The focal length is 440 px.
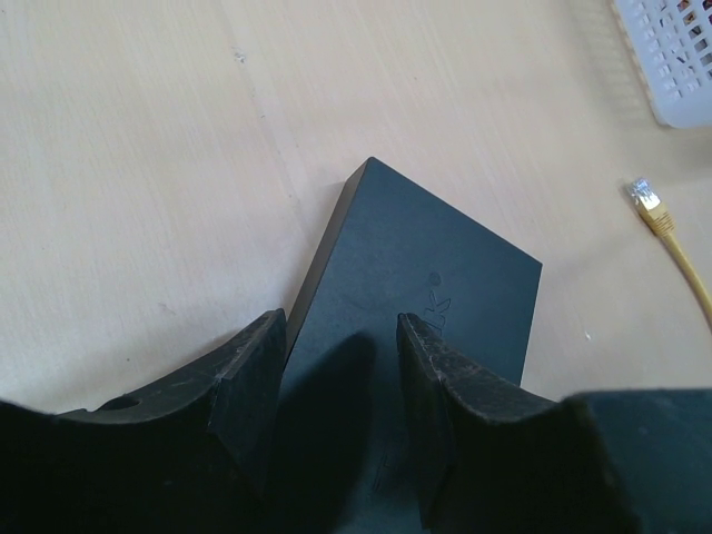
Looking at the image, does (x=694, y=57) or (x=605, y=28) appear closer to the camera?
(x=694, y=57)

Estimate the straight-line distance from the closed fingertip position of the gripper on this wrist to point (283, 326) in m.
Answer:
0.020

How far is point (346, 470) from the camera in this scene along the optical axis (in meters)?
0.135

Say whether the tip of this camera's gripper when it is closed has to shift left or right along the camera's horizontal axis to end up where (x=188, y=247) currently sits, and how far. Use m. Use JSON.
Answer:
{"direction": "left", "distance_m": 0.057}

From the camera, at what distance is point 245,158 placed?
17.8 cm

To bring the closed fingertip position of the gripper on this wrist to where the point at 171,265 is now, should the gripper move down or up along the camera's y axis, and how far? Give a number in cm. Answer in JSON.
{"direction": "up", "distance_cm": 1.9}

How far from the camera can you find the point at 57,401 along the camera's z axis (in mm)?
132

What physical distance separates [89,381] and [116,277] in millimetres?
34

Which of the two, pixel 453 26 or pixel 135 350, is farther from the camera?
pixel 453 26

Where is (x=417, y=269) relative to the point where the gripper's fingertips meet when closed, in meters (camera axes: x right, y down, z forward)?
(0.027, -0.018, 0.010)

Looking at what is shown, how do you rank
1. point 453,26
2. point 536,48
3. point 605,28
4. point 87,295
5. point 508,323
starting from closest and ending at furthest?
1. point 87,295
2. point 508,323
3. point 453,26
4. point 536,48
5. point 605,28

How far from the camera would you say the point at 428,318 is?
15.7 cm

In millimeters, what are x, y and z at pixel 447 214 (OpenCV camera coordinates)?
(35, -23, 171)

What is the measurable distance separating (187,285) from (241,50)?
0.107 metres

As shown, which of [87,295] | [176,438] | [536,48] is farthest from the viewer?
[536,48]

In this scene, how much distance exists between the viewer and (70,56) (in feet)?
0.515

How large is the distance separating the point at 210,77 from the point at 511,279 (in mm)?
150

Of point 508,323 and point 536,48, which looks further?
point 536,48

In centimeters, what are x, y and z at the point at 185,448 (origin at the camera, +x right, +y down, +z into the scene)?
(-2.7, 2.7, 6.6)

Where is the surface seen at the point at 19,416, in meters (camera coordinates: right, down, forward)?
(-0.031, 0.013, 0.039)

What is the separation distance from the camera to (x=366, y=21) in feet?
0.739

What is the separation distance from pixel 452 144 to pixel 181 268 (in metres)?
0.151

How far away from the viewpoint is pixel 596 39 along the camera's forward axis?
1.061 ft

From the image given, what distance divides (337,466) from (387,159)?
0.139m

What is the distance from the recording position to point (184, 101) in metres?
0.172

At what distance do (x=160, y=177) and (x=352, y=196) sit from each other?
72 mm

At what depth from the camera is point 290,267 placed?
0.175 meters
